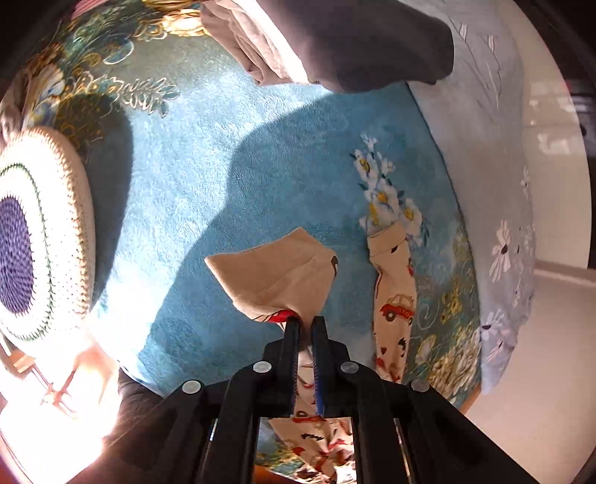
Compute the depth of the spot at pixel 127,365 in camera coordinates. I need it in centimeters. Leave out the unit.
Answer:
24
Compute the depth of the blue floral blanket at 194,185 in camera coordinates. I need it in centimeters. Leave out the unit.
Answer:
26
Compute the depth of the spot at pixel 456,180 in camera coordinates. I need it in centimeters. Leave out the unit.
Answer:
45
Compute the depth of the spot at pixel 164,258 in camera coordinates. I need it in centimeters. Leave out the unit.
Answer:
25
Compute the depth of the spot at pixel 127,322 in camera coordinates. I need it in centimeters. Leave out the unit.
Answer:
24
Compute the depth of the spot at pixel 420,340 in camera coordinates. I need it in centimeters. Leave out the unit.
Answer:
46
